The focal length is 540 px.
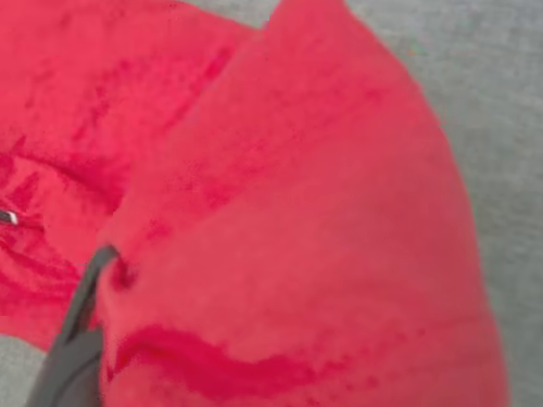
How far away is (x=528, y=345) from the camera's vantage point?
0.162m

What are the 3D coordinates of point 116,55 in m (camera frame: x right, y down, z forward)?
(-0.051, -0.050, 0.173)

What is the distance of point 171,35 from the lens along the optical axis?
172mm

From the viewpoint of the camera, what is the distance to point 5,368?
18.9 cm

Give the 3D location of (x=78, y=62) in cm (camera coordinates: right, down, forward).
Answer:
(-6.5, -4.9, 17.5)

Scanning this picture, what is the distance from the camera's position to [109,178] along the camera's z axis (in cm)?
17.3

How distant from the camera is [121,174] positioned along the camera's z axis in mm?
172

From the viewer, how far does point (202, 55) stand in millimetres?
171

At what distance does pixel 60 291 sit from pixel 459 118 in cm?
13.6

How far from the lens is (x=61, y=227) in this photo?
0.555ft

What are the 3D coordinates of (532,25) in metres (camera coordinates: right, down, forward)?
(0.070, -0.049, 0.170)

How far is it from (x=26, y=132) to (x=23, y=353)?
8.5cm

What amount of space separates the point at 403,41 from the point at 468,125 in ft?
0.101

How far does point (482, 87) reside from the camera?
170 mm

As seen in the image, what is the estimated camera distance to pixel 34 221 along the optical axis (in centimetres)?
17.6
